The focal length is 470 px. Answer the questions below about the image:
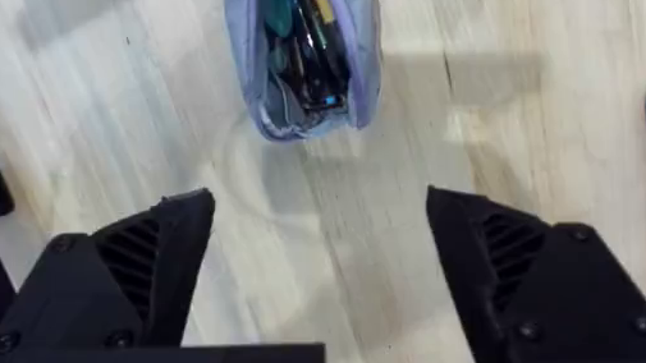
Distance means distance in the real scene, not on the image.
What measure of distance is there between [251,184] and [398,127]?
136mm

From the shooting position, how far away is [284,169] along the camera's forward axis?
1.326 feet

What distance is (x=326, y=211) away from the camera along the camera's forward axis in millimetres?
412

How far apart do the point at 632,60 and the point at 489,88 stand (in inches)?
4.24

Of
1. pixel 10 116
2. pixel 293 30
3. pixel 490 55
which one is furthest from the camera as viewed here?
pixel 10 116

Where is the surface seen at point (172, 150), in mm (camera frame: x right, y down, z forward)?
(-132, -28, 407)

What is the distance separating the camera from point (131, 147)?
16.12 inches

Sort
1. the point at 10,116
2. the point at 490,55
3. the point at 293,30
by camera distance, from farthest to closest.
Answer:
the point at 10,116 > the point at 490,55 > the point at 293,30

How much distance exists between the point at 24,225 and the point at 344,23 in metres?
0.363

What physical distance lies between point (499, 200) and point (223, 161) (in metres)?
0.238

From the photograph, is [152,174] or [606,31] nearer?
[606,31]

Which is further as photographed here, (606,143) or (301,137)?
(606,143)

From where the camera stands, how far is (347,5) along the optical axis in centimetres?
27.2

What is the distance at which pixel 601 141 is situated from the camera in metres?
0.377

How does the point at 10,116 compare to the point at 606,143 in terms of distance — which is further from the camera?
the point at 10,116

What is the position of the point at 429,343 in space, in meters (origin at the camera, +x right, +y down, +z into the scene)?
(0.098, 0.150, 0.440)

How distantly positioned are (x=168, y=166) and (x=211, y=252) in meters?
0.088

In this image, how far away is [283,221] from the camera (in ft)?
1.371

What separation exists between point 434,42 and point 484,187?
127 mm

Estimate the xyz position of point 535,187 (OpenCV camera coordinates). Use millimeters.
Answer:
(176, 5, 392)

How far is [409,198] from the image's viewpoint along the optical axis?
1.322 ft

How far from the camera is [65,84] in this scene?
1.306 ft

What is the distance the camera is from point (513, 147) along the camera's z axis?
1.260ft
